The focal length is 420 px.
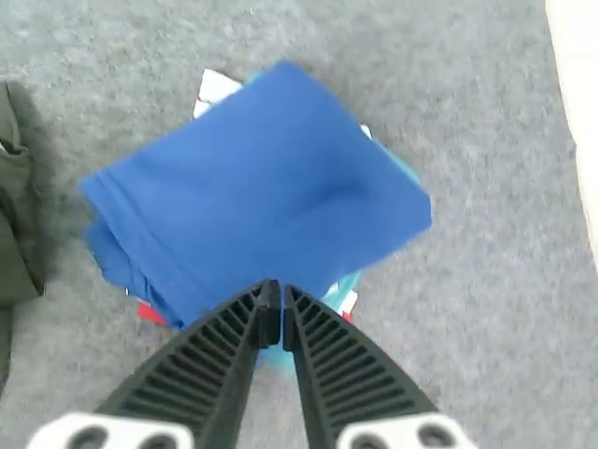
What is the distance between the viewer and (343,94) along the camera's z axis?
0.35 meters

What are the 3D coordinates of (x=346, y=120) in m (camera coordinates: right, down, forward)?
(0.024, -0.066, 0.267)

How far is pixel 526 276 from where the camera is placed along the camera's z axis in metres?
0.39

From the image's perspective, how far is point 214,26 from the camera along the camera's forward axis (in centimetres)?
32.5

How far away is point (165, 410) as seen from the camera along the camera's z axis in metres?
0.08

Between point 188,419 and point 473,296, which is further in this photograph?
point 473,296

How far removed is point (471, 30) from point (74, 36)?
13.13 inches

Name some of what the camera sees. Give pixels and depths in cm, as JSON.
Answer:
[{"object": "blue shirt", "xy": [263, 196], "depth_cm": 25.0}]

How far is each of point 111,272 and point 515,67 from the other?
0.39m

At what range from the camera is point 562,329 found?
393 mm

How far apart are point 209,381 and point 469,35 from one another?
404 millimetres

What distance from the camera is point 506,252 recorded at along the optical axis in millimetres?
383

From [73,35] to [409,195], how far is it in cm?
25.7

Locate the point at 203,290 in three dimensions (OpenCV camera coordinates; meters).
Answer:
(-0.056, 0.035, 0.224)

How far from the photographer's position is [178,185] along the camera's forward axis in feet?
0.80

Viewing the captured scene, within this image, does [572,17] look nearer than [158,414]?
No

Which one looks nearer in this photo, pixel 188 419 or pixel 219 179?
pixel 188 419

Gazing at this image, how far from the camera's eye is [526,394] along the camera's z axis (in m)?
0.38
